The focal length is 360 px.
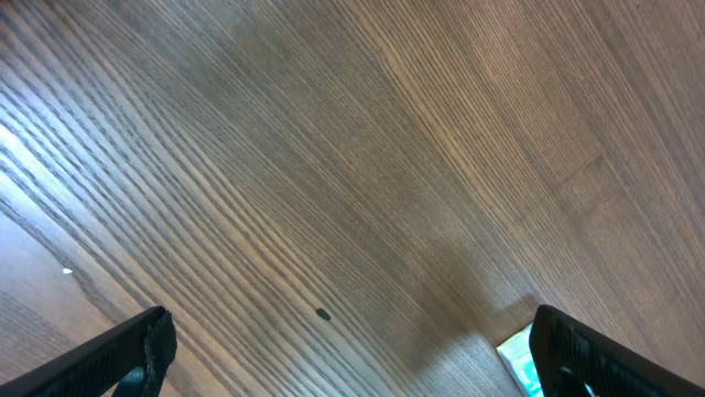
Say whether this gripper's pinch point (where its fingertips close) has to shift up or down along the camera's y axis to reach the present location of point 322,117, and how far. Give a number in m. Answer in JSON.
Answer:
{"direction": "up", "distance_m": 0.087}

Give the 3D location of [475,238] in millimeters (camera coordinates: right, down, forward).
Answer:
(92, 29, 270)

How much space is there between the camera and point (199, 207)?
0.230 metres

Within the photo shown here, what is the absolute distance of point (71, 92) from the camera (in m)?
0.203

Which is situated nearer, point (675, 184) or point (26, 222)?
point (26, 222)

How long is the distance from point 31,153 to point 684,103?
17.92 inches

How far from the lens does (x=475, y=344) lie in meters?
0.292

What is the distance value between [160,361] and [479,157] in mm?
229

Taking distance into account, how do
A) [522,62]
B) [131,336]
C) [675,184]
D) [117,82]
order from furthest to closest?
1. [675,184]
2. [522,62]
3. [117,82]
4. [131,336]

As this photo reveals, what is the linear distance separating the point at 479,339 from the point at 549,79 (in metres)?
0.206

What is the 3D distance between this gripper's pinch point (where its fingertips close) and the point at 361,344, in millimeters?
194

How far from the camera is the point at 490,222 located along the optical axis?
27.0cm

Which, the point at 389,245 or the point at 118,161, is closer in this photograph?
the point at 118,161

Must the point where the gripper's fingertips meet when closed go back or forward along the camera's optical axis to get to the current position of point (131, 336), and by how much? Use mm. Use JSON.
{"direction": "back", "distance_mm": 17}

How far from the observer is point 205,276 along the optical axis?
0.240m

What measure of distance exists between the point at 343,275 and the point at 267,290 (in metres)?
0.054

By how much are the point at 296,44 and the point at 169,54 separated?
0.075 meters

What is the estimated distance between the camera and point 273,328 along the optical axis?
0.844ft

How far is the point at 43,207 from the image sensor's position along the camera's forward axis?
21.4cm

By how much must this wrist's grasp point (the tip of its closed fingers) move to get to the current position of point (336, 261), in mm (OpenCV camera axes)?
(-11, 10, 159)

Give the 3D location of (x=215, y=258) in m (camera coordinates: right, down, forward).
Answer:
(-0.092, 0.039, 0.239)

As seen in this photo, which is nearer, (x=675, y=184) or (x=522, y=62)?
(x=522, y=62)

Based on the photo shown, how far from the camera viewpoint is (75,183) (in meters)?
0.214

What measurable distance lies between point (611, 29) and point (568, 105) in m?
0.060

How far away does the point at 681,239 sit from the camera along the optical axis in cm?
30.7

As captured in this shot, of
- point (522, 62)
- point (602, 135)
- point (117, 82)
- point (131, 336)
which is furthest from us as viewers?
point (602, 135)

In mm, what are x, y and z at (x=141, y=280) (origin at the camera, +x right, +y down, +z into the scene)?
(-139, 53, 233)
